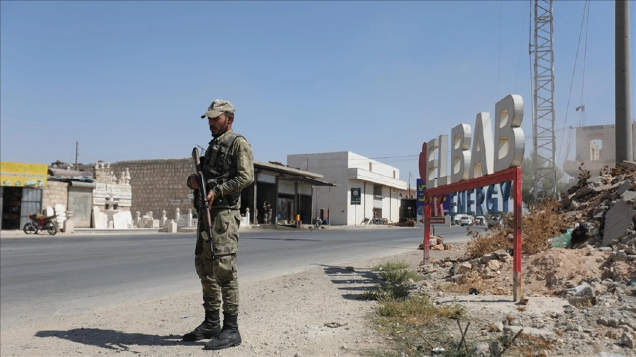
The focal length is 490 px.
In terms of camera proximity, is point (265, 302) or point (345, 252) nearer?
point (265, 302)

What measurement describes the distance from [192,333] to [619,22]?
13.8 metres

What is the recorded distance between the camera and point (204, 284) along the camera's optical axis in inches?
172

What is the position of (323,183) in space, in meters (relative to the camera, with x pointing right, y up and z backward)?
(0.54, -0.49, -45.97)

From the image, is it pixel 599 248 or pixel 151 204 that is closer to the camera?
pixel 599 248

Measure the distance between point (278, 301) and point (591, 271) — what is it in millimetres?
4155

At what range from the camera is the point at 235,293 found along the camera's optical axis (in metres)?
4.23

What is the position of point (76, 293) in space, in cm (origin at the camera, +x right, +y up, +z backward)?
(-391, -186, -788)

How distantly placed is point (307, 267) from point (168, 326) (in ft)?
18.8

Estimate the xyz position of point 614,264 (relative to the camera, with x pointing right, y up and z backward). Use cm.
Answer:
(390, -113, -641)

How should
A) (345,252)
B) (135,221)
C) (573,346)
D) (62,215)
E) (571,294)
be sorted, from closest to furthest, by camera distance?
(573,346), (571,294), (345,252), (62,215), (135,221)

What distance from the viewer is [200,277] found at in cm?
441

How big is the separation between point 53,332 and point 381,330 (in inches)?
136

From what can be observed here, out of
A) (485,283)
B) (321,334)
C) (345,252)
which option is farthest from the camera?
(345,252)

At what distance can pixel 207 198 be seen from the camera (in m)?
4.07

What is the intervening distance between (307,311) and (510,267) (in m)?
3.83

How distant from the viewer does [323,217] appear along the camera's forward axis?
48469 mm

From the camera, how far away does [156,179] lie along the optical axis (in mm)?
43531

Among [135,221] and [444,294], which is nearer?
[444,294]

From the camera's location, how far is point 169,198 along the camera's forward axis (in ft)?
140

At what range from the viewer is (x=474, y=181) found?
25.3 feet

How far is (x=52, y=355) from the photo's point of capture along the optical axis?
14.0ft

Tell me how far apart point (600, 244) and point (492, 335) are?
5192 mm
